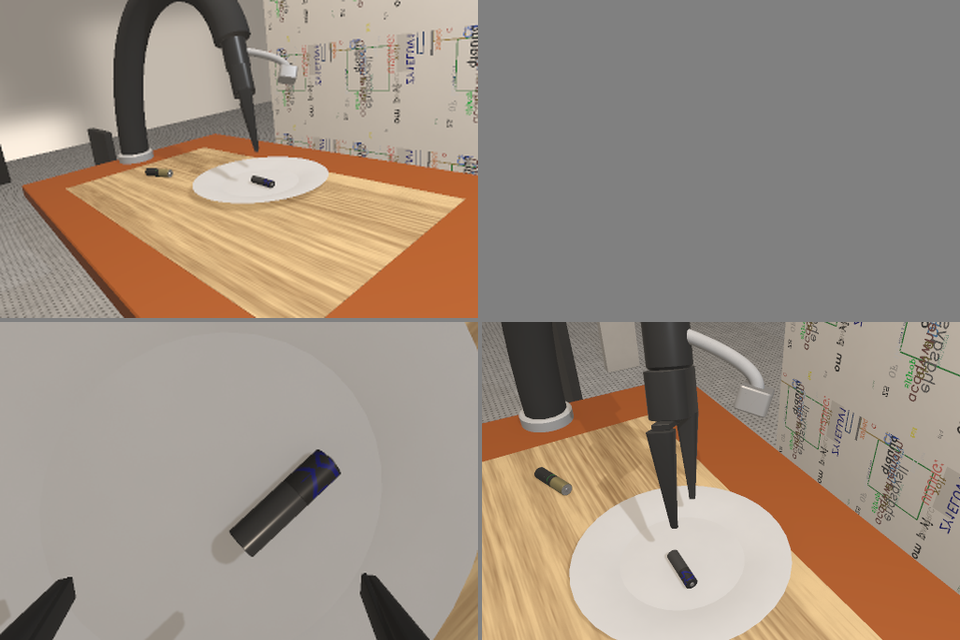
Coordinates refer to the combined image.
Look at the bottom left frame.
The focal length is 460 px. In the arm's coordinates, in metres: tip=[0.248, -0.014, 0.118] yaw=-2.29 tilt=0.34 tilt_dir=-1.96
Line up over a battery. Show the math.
Battery: at (284, 502)
Going straight down, the gripper lands at: (182, 518)
Error right in the image ≈ 0.038 m
Error up in the image ≈ 0.007 m
Image right, in the arm's axes = (cos(yaw), sin(yaw)) = (cos(-2.29), sin(-2.29)) = (-0.659, -0.752)
Image up, in the arm's axes = (-sin(yaw), cos(yaw)) = (0.752, -0.659)
Move = error right * image right + error up * image up = 0.038 * (-0.659, -0.752) + 0.007 * (0.752, -0.659) = (-0.020, -0.033) m
Goal = tip + move = (0.248, -0.014) + (-0.020, -0.033) = (0.228, -0.047) m
Length of the move = sqrt((-0.020)^2 + (-0.033)^2) = 0.039 m
Lined up before the move (within 0.02 m)? 0.039 >= 0.02, so no
